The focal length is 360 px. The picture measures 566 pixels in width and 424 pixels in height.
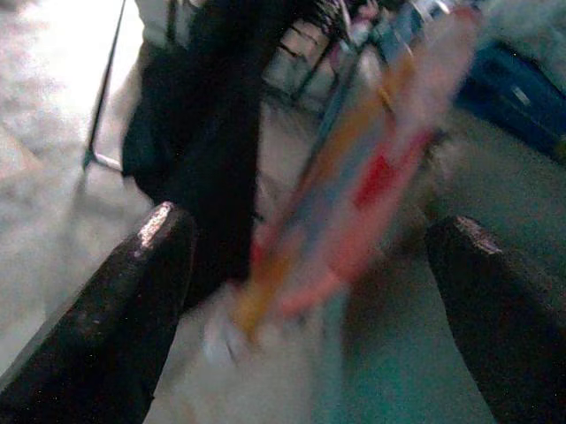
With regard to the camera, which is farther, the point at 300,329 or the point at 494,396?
the point at 300,329

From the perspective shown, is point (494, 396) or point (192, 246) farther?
point (192, 246)

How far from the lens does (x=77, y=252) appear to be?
32.22 inches

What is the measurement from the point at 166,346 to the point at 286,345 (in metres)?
0.875

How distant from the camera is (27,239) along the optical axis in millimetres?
791

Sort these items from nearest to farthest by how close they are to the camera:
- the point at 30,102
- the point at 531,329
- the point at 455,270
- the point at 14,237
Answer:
the point at 531,329, the point at 455,270, the point at 14,237, the point at 30,102

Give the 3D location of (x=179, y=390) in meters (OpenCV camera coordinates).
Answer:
(-0.219, 0.382, 0.752)

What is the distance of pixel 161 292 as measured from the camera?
0.248ft

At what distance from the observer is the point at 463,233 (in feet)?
0.283

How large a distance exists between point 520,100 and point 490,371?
39.19 inches

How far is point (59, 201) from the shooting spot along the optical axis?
0.876 meters

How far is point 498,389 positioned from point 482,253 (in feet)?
0.089

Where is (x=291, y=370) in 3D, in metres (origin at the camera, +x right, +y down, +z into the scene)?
(0.020, 0.391, 0.868)

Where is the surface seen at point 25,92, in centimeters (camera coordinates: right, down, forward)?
(-76.5, -34.7, 106.0)

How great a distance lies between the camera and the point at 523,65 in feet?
2.736

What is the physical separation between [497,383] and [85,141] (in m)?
1.169

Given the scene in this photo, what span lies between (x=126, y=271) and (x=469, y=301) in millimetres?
73

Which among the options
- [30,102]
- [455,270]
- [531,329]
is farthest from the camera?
[30,102]

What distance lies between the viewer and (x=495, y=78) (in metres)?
0.860

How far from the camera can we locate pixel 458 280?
8.5 cm

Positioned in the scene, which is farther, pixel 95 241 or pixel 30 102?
pixel 30 102

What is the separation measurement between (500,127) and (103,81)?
99.0 centimetres

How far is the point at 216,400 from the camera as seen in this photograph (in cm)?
77.1
